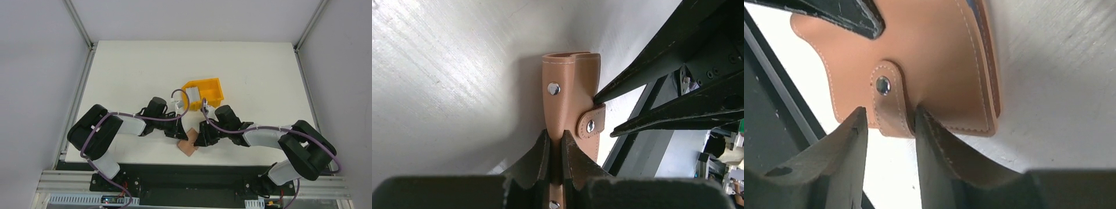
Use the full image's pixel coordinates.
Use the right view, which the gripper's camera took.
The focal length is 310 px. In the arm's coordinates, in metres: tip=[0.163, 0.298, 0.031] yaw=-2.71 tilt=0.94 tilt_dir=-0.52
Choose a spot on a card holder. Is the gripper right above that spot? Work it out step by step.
Card holder: at (932, 35)
Spot straight below the gripper: (894, 112)
Offset right in the image ≈ 0.026 m
Offset up in the image ≈ 0.039 m
Image right, in the arm's axes = (cos(yaw), sin(yaw)) = (cos(-2.71), sin(-2.71)) = (-0.908, -0.418)
Image up, in the arm's axes = (-sin(yaw), cos(yaw)) = (0.418, -0.908)
Move = offset right · image right + offset up · image up = 0.026 · (-0.908, -0.418) + 0.039 · (0.418, -0.908) = (-0.007, -0.046) m
New position = tip + move = (0.163, 0.298) + (-0.007, -0.046) = (0.156, 0.252) m
Length of the move = √((-0.007)² + (-0.046)²) = 0.047 m
Lined up (within 0.02 m)? 0.047 ≥ 0.02, so no
